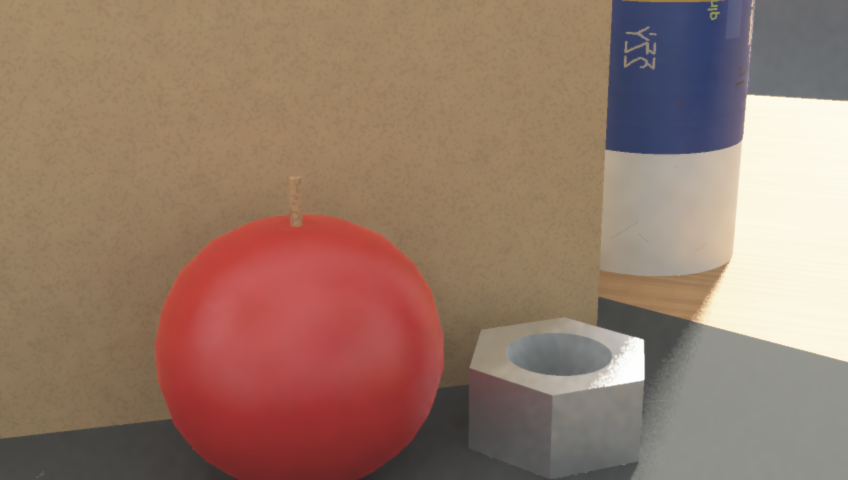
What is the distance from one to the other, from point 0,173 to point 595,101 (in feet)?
0.455

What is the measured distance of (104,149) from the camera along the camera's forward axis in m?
0.271

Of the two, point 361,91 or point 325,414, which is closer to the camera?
point 325,414

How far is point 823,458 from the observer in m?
0.275

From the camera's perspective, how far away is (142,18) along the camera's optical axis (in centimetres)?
26.4

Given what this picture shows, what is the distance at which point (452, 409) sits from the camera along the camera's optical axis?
0.299m

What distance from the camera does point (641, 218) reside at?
15.14 inches

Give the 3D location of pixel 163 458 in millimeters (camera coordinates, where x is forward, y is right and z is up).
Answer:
(276, -59, -49)

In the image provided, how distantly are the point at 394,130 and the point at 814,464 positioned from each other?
12.2 centimetres

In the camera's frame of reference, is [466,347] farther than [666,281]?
No

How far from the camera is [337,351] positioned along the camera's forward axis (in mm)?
234

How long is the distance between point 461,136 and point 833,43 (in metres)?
1.440

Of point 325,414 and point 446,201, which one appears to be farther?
point 446,201

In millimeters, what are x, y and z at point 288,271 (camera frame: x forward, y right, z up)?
(239, -27, -6)

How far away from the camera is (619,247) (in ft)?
1.279

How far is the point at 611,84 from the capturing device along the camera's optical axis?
1.232 ft

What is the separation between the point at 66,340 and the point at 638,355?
131 millimetres
